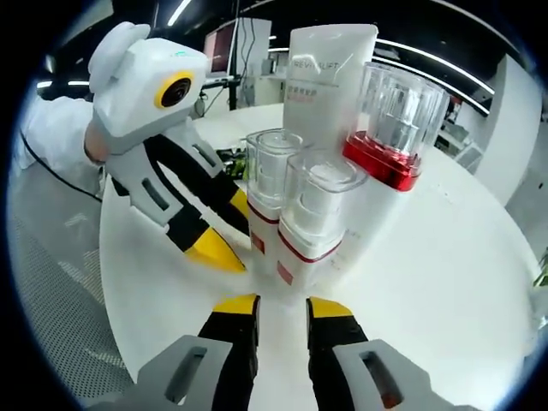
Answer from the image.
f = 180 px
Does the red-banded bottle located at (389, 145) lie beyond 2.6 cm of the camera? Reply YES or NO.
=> YES
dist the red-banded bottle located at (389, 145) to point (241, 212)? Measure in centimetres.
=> Close to 11.9 cm.
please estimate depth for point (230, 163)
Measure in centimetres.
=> Maybe 28.7 cm.
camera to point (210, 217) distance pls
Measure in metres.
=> Somewhere near 0.204 m.
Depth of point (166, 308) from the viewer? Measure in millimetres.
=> I'd estimate 121 mm.
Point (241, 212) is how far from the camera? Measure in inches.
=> 5.8 in or so.
